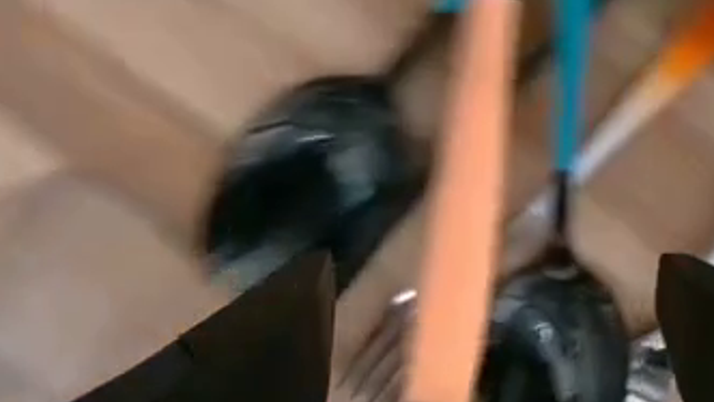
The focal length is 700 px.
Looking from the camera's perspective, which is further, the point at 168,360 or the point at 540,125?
the point at 540,125

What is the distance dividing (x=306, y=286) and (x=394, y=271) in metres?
0.113

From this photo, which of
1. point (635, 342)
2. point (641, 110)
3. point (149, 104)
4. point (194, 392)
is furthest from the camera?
point (149, 104)

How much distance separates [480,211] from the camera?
0.562 ft

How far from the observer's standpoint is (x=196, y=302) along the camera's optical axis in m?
0.234

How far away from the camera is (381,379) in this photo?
0.722ft

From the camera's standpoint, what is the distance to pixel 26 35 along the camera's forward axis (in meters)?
0.212

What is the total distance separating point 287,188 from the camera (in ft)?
0.627

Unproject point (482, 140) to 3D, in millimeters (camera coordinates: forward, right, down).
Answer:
(166, 31, -15)

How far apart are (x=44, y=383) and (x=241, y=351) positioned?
22.9 centimetres

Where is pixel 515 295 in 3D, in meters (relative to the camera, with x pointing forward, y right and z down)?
(0.182, 0.042, 0.025)

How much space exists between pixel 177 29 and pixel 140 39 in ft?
0.041

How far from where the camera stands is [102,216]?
231 mm

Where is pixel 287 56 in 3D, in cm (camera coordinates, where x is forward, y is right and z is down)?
(18.8, -1.8, -3.9)

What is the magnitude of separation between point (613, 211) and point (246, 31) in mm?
108

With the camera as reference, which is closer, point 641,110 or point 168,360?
point 168,360

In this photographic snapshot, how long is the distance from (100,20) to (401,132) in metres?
0.092

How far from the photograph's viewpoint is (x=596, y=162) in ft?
0.562

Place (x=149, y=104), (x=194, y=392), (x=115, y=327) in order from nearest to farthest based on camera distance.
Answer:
(x=194, y=392) → (x=149, y=104) → (x=115, y=327)

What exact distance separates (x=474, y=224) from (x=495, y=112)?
0.094 ft

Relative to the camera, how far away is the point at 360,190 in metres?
0.186

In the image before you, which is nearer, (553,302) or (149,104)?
(553,302)

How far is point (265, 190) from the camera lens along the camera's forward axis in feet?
0.635
